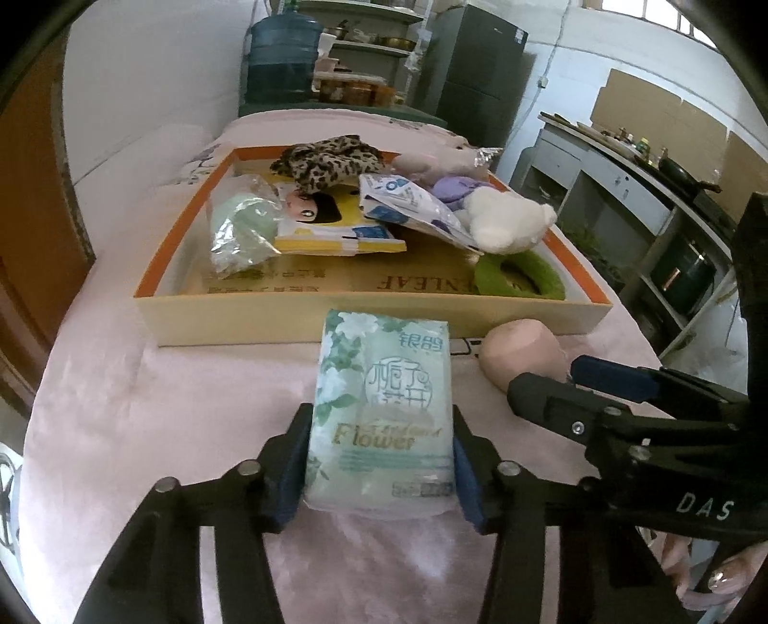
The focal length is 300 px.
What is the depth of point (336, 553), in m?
0.083
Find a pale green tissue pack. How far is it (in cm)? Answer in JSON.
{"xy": [384, 394], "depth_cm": 9.9}
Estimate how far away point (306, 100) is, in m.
0.819
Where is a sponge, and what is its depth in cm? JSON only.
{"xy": [521, 353], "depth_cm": 12.4}
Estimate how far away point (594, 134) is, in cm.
81.0
